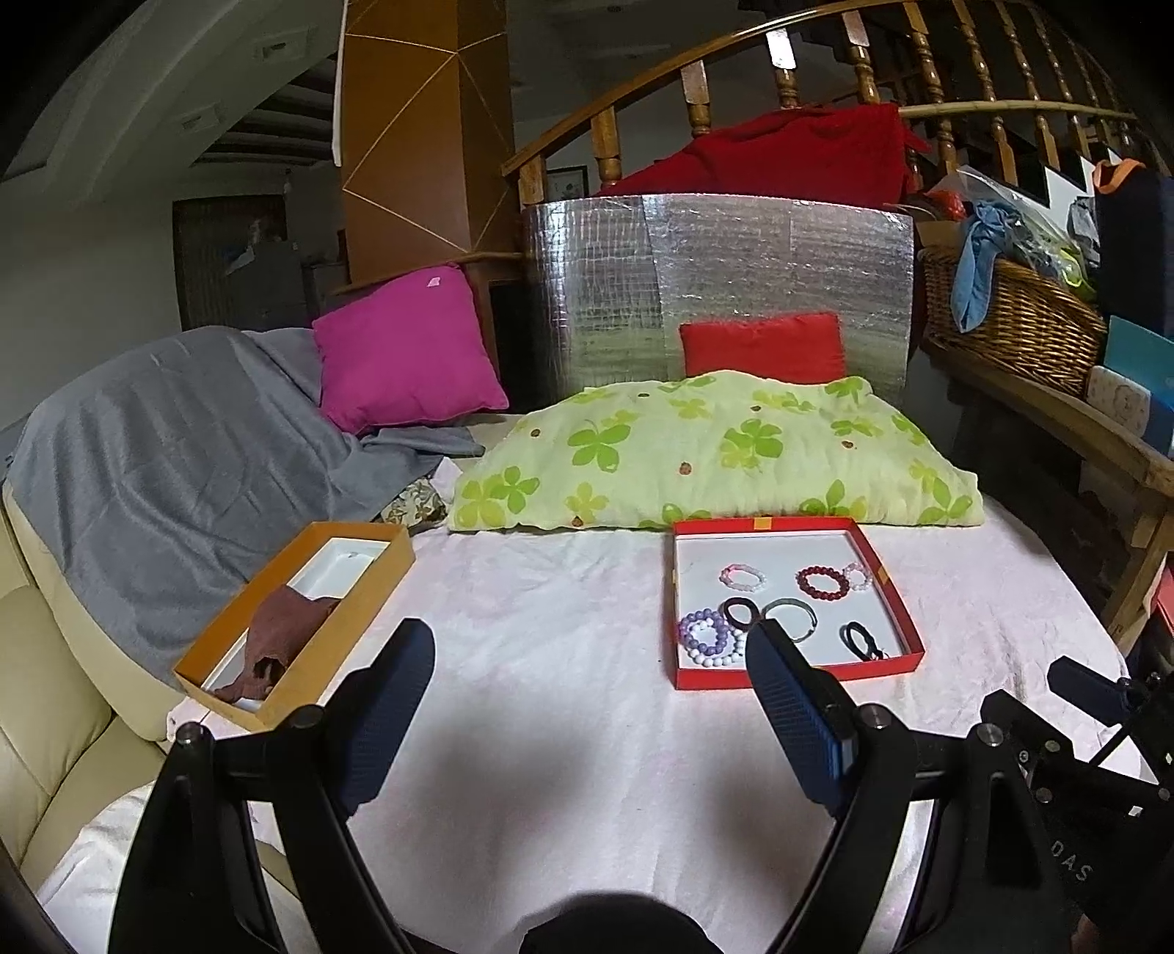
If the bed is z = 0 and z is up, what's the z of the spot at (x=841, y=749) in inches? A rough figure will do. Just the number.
11

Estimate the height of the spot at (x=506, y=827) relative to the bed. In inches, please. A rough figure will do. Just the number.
0

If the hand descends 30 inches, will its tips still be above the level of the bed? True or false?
false

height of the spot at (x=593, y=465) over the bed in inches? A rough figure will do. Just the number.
3

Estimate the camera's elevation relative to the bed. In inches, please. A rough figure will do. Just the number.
14

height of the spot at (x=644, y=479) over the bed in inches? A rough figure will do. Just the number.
3

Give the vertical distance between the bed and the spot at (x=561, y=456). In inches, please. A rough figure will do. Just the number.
4

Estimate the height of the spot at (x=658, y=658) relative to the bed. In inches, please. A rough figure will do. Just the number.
0

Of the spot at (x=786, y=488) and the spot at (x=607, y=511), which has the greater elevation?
spot at (x=786, y=488)

